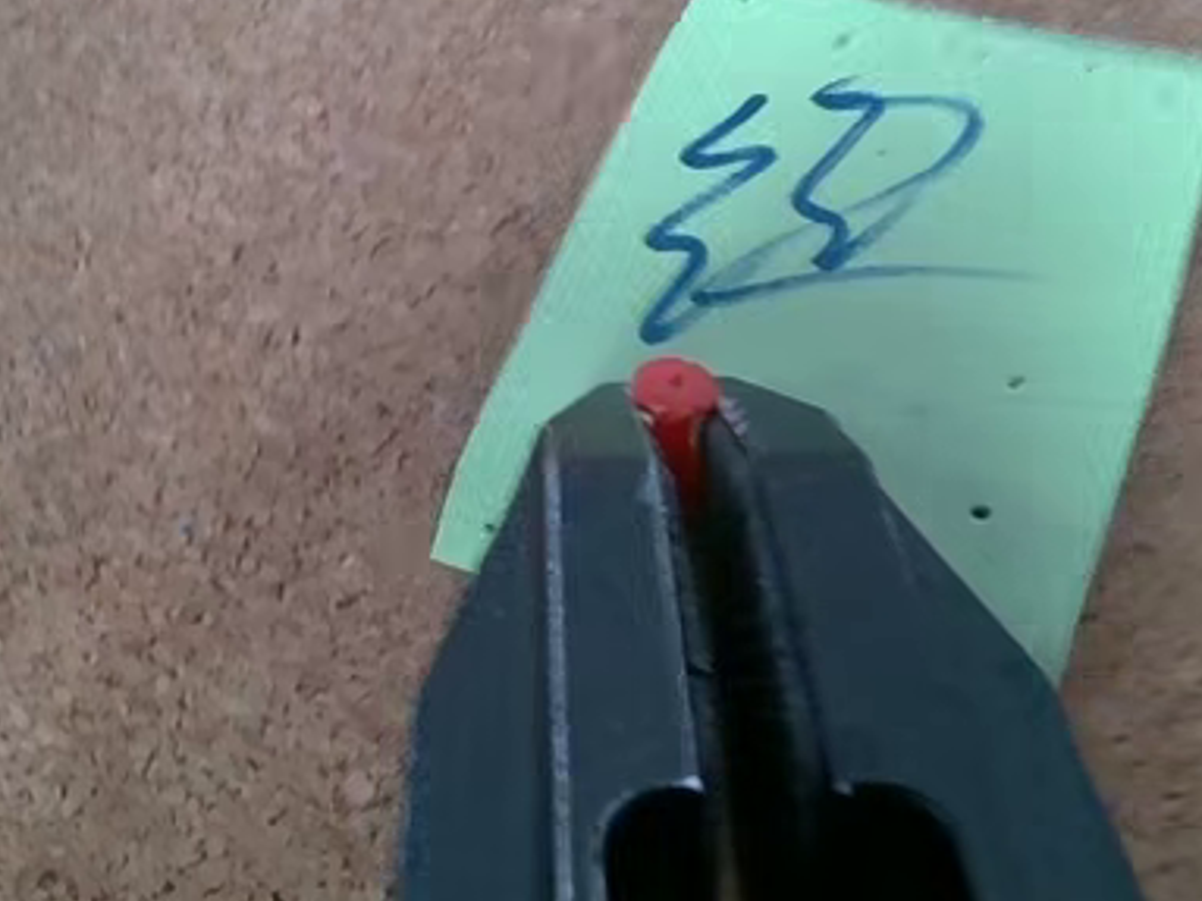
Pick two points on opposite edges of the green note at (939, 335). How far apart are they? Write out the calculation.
True size ≈ 5.6 cm
Edge pixels: (553, 258), (1153, 379)
Apparent size = √((1153 - 553)² + (379 - 258)²) = 612 px
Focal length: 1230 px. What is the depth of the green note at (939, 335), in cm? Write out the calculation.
Distance from the camera = focal length × true size / apparent size = 1230 × 5.6 / 612 = 11.3 cm
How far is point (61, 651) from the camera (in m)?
0.11
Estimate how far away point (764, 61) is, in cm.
13.2
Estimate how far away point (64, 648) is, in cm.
11.3
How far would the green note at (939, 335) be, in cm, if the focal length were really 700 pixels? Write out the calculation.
Distance from the camera = focal length × true size / apparent size = 700 × 5.6 / 612 = 6.4 cm
